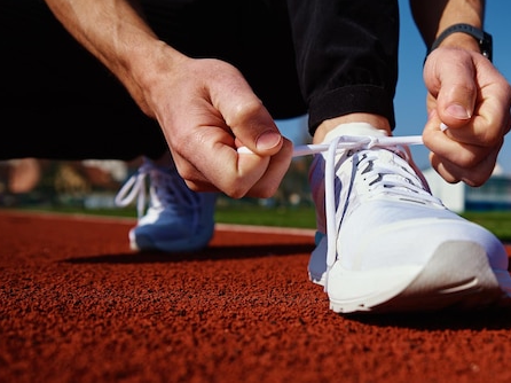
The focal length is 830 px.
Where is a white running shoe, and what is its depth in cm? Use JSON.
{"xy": [395, 234], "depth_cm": 53.5}
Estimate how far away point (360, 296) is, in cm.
52.8
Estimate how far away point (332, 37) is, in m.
0.67
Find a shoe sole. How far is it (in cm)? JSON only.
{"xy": [425, 283], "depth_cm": 50.2}
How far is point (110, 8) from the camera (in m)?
0.66
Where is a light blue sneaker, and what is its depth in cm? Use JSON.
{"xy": [167, 211], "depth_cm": 109.3}
